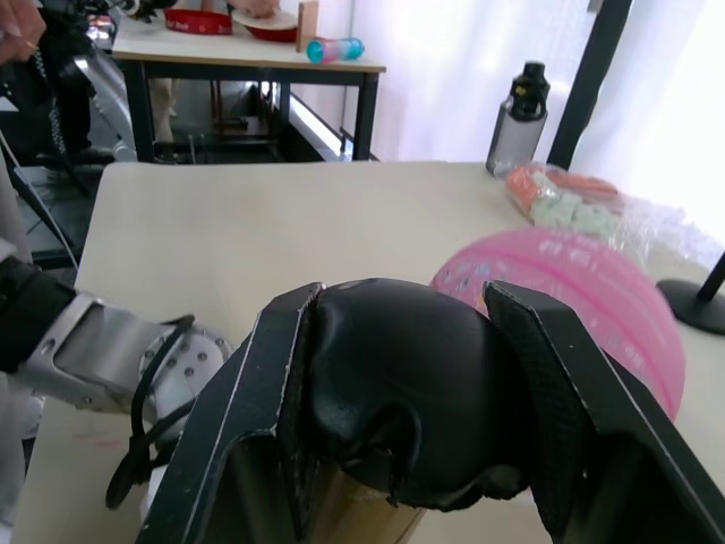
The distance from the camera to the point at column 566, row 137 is 94.5 cm.
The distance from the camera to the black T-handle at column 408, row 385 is 6.4 cm.
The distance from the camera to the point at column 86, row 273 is 45.9 cm.
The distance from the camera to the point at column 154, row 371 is 24.8 cm.
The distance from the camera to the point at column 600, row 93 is 89.2 cm.
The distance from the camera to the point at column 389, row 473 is 6.4 cm.
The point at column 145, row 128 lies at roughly 130.9 cm from the camera.
